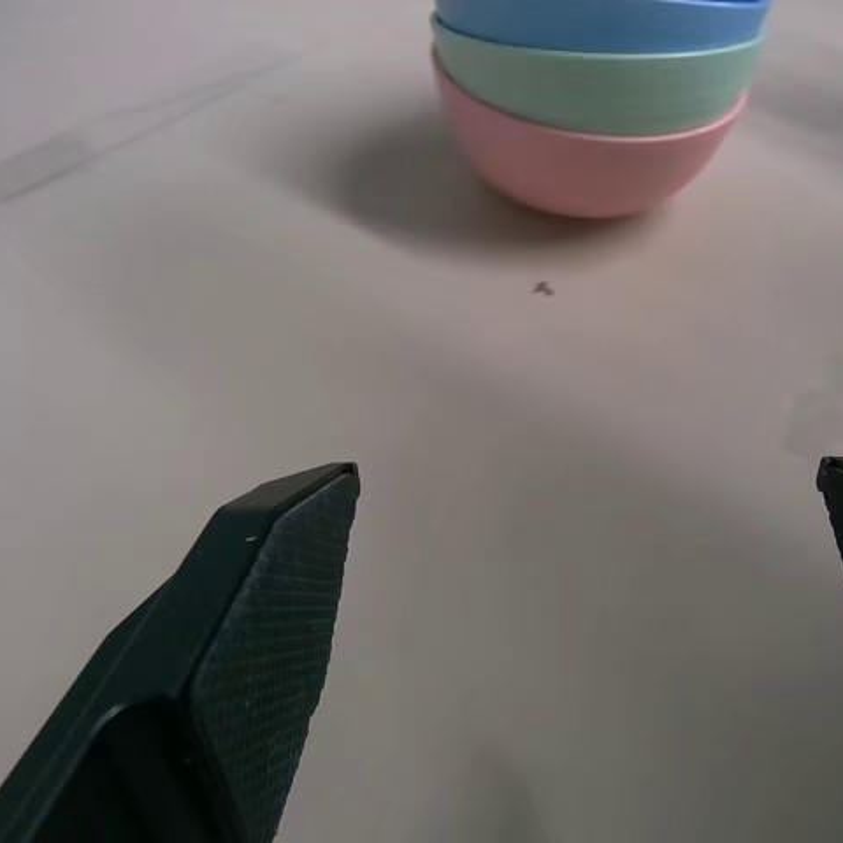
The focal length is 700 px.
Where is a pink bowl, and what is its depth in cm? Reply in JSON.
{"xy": [599, 176], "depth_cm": 26.3}
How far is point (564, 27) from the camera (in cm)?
22.3
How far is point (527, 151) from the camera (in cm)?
25.6
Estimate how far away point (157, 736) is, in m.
0.06
